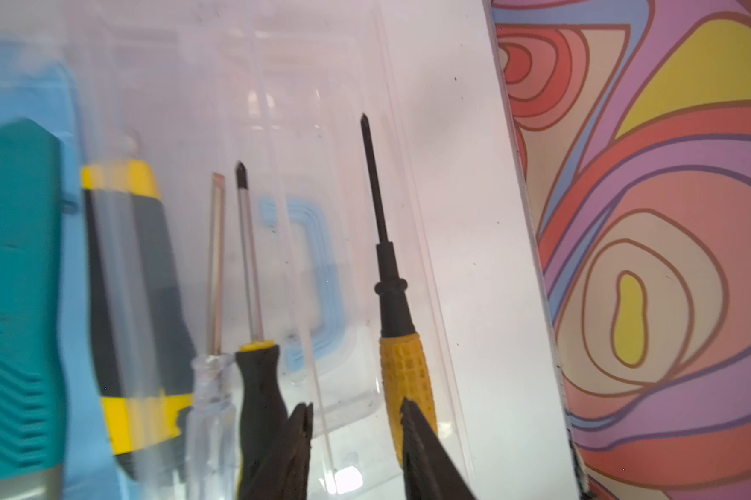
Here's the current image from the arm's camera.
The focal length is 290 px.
1. I'm trying to aim at the yellow-black knife at (159,295) — tell me the sideways and up/down shift.
The move is 89 mm left and 10 mm up.
2. Please estimate how far the teal knife at (11,265) lies ahead of the gripper tips along its pointing axis.
The teal knife at (11,265) is 47 mm ahead.
3. How far forward until the jaws are level with the black-handled screwdriver at (259,389)?
I'd say 17 mm.
4. Calculate the tool-frame translation, excluding approach, that aligns the gripper with the teal knife at (11,265).
Jog 144 mm left and 29 mm up.
